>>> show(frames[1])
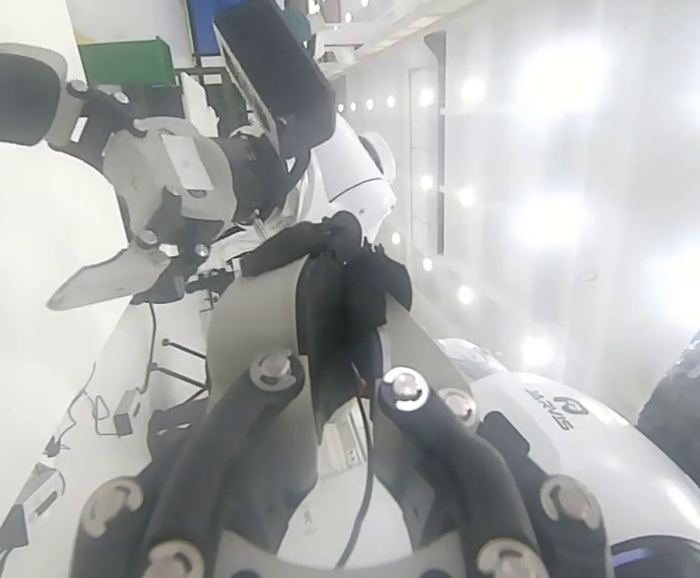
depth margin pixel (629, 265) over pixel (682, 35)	0.7 m
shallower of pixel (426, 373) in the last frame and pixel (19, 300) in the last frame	pixel (426, 373) in the last frame
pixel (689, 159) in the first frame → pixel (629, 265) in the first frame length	0.9 m
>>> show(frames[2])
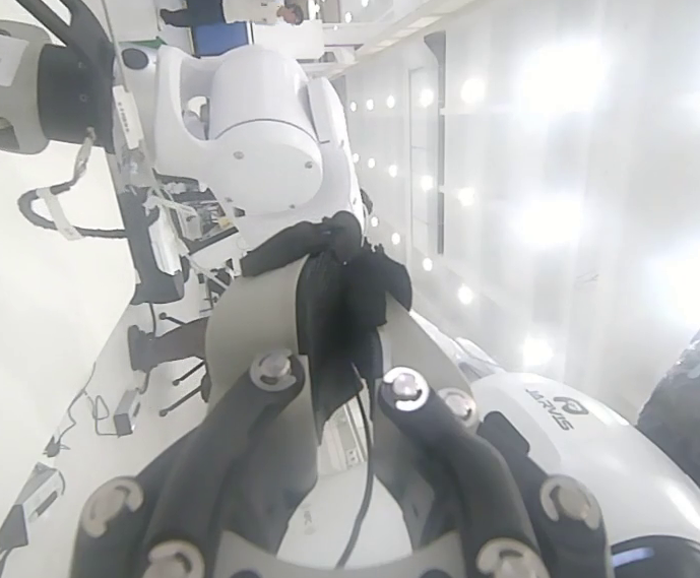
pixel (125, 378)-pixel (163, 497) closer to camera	pixel (163, 497)
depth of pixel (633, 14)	2.9 m
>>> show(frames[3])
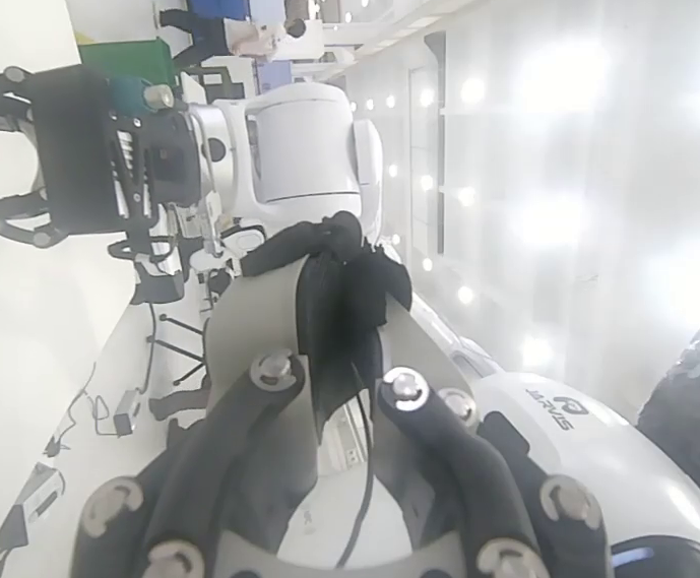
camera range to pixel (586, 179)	3.7 m
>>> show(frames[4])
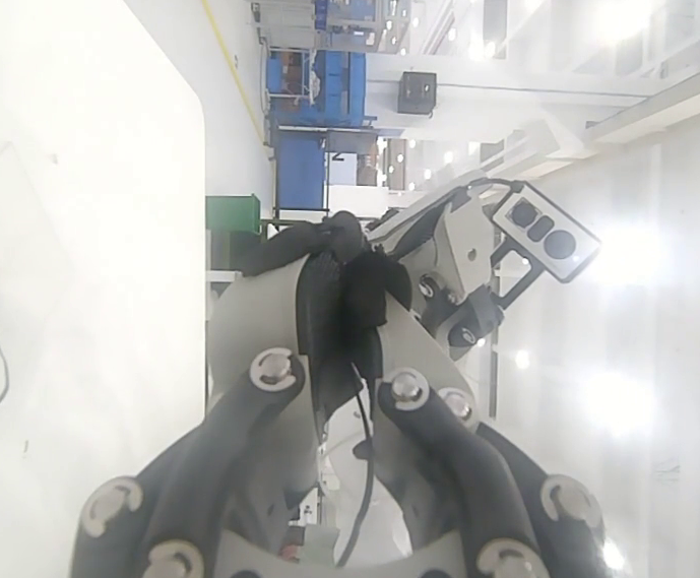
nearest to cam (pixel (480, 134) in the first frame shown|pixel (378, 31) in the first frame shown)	pixel (480, 134) in the first frame shown
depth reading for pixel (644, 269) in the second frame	3.2 m
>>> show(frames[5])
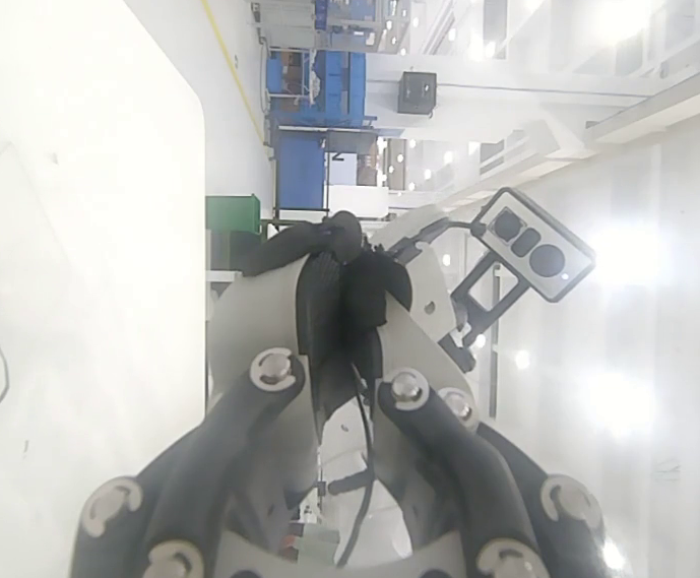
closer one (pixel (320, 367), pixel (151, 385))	pixel (320, 367)
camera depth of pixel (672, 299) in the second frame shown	2.9 m
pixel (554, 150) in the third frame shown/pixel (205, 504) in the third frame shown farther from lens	pixel (554, 150) in the third frame shown
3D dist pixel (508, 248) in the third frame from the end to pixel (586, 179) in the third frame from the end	1.5 m
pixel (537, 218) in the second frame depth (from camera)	4.3 m
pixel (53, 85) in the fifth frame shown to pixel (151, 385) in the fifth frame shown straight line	0.3 m
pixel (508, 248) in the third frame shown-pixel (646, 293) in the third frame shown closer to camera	pixel (646, 293) in the third frame shown
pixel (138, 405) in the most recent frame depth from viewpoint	0.5 m
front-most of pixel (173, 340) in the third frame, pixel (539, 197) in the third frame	pixel (173, 340) in the third frame
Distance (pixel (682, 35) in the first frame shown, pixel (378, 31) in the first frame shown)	4.5 m
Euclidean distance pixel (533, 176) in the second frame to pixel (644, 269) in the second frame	1.5 m
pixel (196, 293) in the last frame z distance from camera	0.7 m
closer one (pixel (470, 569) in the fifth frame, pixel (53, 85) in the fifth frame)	pixel (470, 569) in the fifth frame
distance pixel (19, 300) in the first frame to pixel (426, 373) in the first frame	0.5 m
